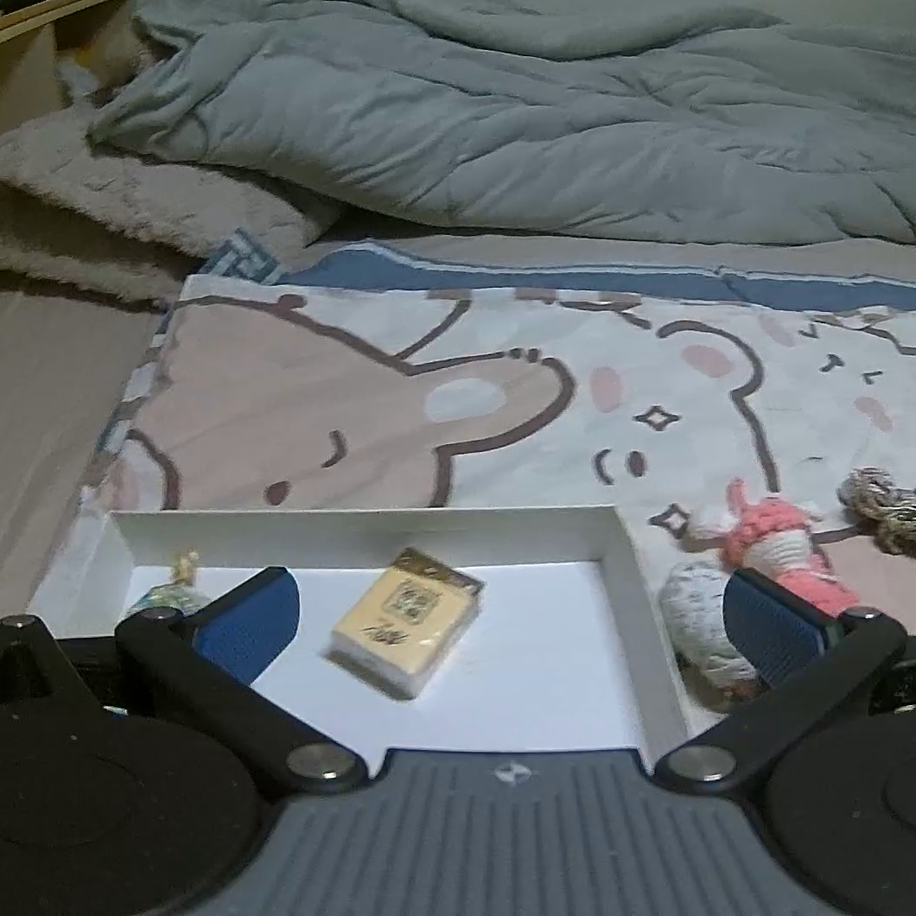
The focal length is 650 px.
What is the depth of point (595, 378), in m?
0.53
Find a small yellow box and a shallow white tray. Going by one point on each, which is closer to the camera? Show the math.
Small yellow box: pixel (405, 623), depth ≈ 33.0 cm
Shallow white tray: pixel (626, 554), depth ≈ 36.5 cm
Comparison: 33.0 < 36.5
Closer to the camera: small yellow box
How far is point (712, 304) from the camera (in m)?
0.60
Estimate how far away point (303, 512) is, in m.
0.36
